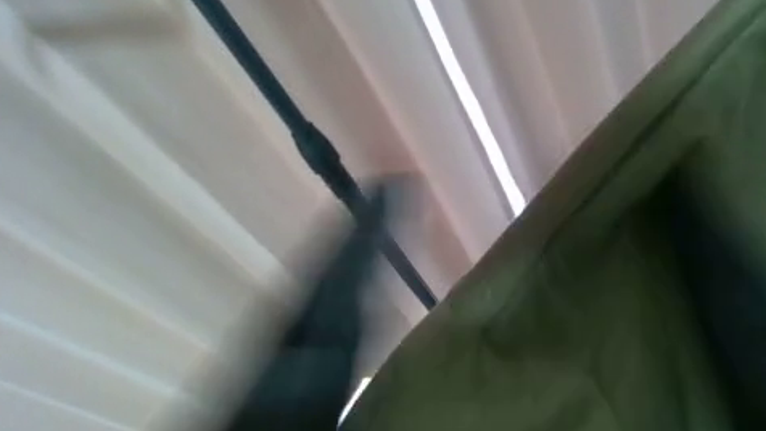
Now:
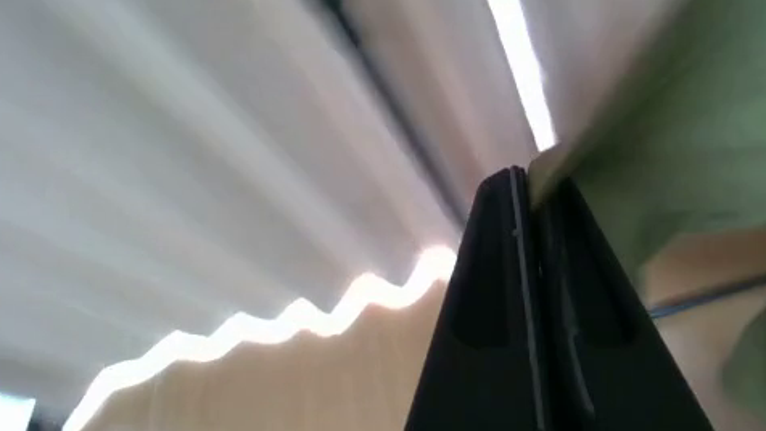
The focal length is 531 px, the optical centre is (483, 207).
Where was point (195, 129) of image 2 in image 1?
[210, 253]
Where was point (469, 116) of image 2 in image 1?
[461, 234]
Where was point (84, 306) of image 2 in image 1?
[96, 416]
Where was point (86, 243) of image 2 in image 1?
[104, 357]
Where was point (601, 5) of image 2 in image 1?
[573, 138]
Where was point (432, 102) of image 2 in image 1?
[425, 223]
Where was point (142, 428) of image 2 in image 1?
out of view
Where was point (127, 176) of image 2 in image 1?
[147, 295]
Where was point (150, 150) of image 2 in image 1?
[169, 272]
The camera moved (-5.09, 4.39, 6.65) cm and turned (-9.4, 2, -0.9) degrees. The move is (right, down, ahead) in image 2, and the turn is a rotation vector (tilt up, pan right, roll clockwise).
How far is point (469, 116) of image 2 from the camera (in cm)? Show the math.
In image 1: (461, 234)
Lens distortion: small
Corrected for the turn = (461, 234) rotated by (9.4, -2, 0.9) degrees = (442, 146)
Parallax in y = 146 - 116 = 30 px
Pixels from centre = 146 - 207 = -61 px
Depth = (focal length × move down - pixels from centre × move ahead) / parallax = (531 × 4.39 - (-61) × 6.65) / 30 = (2331.09 - (-405.65)) / 30 = 2736.74 / 30 = 91.2 cm
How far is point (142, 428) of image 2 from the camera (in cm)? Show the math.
In image 1: out of view, so can't triangulate
Estimated depth ≈ 126.6 cm
